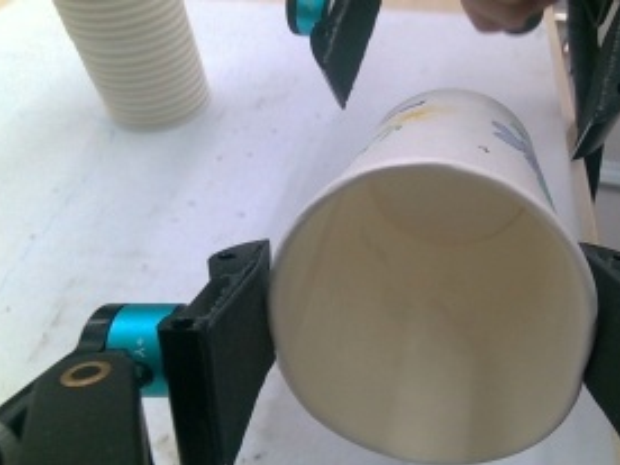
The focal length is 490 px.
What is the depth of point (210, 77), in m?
0.38
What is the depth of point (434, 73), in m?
0.38
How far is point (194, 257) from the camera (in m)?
0.26
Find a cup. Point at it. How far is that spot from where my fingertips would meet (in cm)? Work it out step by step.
Where the fingertips would meet: at (416, 301), depth: about 11.4 cm
Cup: at (131, 34), depth: about 28.5 cm
Forward = object depth - fingertip depth = 28.5 - 11.4 = 17.1 cm
Right of the fingertips: about -15.3 cm
Down from the fingertips: about -14.6 cm
Straight-line distance = sqrt(forward^2 + right^2 + down^2) = sqrt(17.1^2 + (-15.3)^2 + (-14.6)^2) = 27.2 cm
